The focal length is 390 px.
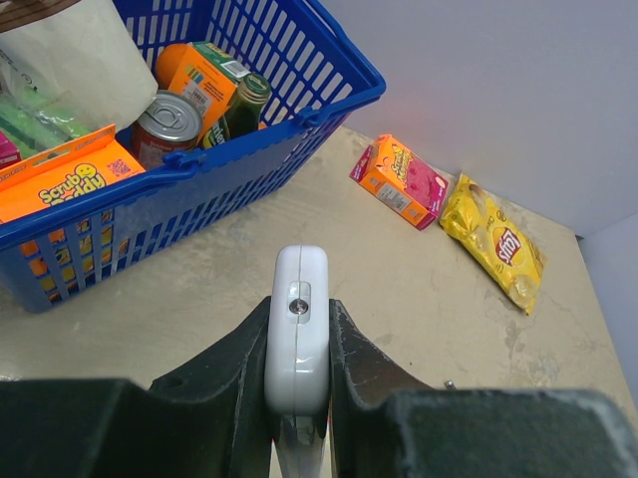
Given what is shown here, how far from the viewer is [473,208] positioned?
0.678 m

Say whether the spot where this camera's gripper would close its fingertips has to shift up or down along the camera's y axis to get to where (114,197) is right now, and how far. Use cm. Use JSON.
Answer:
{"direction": "up", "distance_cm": 5.0}

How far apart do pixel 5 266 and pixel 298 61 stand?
1.169 feet

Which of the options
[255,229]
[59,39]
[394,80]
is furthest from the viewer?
[394,80]

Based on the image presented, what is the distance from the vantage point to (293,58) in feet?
1.486

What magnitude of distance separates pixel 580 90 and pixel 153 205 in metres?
0.651

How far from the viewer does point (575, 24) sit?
52.4cm

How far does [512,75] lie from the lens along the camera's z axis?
1.939 ft

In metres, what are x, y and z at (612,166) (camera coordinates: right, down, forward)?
(0.548, -0.144, 0.732)

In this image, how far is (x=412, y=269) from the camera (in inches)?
23.32

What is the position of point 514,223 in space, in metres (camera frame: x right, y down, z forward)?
(0.388, -0.038, 0.792)

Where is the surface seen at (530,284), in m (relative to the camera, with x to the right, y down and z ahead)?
(0.360, 0.074, 0.677)

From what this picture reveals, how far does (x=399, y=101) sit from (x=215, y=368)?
2.084 feet

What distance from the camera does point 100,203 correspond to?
0.213 metres

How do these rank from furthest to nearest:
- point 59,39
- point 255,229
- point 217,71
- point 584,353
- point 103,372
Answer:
point 584,353
point 255,229
point 217,71
point 103,372
point 59,39

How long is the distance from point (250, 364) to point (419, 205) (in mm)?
555

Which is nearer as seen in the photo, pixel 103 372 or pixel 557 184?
pixel 103 372

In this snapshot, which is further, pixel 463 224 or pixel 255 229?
pixel 463 224

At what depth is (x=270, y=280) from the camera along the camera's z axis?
1.552 feet

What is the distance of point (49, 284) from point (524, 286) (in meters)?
0.673

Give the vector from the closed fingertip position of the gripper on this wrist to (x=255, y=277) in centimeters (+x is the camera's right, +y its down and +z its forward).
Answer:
(-7.5, 1.8, 31.7)

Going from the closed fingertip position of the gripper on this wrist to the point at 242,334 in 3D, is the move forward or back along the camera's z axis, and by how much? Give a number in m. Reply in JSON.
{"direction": "back", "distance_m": 0.044}

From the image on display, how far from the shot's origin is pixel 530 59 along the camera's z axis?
56.8 cm

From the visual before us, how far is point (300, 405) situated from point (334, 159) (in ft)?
1.837

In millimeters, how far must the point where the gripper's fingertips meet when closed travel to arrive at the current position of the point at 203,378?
75

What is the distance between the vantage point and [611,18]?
515mm

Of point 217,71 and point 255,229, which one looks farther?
point 255,229
